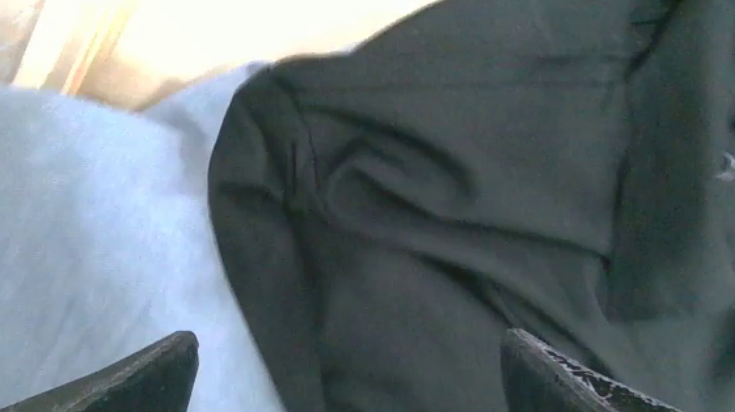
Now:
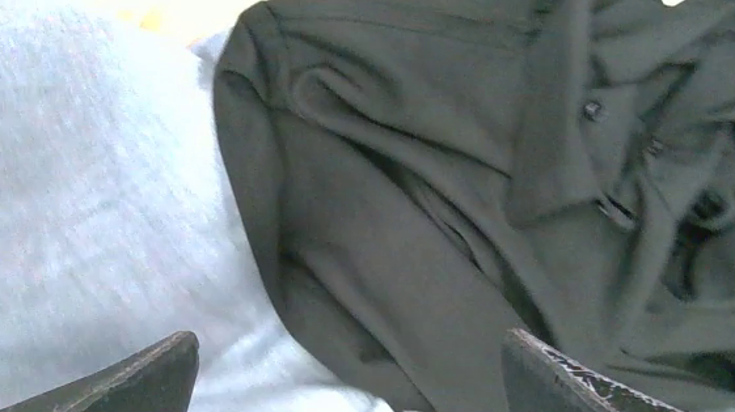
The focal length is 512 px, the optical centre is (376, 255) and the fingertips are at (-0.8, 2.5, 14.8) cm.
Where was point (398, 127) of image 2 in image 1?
[467, 221]
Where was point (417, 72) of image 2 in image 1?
[485, 141]
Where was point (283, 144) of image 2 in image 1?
[313, 261]
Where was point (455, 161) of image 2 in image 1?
[542, 256]
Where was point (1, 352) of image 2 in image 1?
out of view
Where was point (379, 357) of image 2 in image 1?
out of view
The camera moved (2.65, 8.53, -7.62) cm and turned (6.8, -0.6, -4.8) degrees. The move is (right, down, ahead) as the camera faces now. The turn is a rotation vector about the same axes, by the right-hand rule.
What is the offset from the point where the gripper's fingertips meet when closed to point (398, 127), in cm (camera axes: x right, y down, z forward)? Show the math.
Match in image 1: (467, 221)
Lens distortion: small
Corrected for the turn = (467, 221) rotated by (-6.8, 0.6, 4.8) degrees = (473, 290)
Parallax in y = 290 - 127 = 163 px
Pixels from centre = 290 - 255 = 35 px
Depth = (focal length × move down - pixels from centre × move ahead) / parallax = (512 × 8.53 - 35 × (-7.62)) / 163 = (4367.36 - (-266.7)) / 163 = 4634.06 / 163 = 28.4 cm
Right of the camera = (x - centre x) × depth / focal length = (398 - 376) × 28.4 / 512 = 1.2 cm
Down from the camera = (y - centre y) × depth / focal length = (127 - 255) × 28.4 / 512 = -7.1 cm
Offset = (right, down, depth) - fingertips = (1.2, -7.1, 28.4) - (-0.8, 2.5, 14.8) = (2.0, -9.6, 13.6) cm
Would closing now pinch that exact spot? no
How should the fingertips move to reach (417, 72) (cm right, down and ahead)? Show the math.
Match in image 1: (485, 141)
Lens distortion: small
Corrected for the turn = (485, 141) rotated by (-6.8, 0.6, 4.8) degrees = (495, 213)
Parallax in y = 213 - 72 = 141 px
Pixels from centre = 213 - 255 = -42 px
Depth = (focal length × move down - pixels from centre × move ahead) / parallax = (512 × 8.53 - (-42) × (-7.62)) / 141 = (4367.36 - 320.04) / 141 = 4047.32 / 141 = 28.7 cm
Right of the camera = (x - centre x) × depth / focal length = (417 - 376) × 28.7 / 512 = 2.3 cm
Down from the camera = (y - centre y) × depth / focal length = (72 - 255) × 28.7 / 512 = -10.3 cm
Offset = (right, down, depth) - fingertips = (2.3, -10.3, 28.7) - (-0.8, 2.5, 14.8) = (3.1, -12.8, 13.9) cm
Would closing now pinch that exact spot? no
